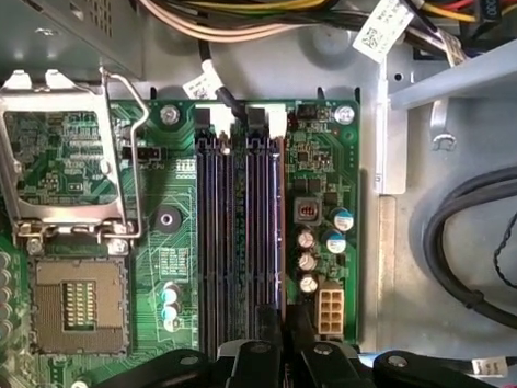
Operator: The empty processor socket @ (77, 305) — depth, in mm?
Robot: It's about 182 mm away.
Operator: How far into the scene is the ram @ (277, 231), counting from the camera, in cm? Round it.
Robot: I'd estimate 17 cm.
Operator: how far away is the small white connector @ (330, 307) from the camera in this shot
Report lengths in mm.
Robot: Roughly 172 mm.
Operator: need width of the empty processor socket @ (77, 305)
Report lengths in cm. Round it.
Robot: Just about 4 cm.
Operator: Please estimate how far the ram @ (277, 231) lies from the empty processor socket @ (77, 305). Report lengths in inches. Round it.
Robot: ~4 in
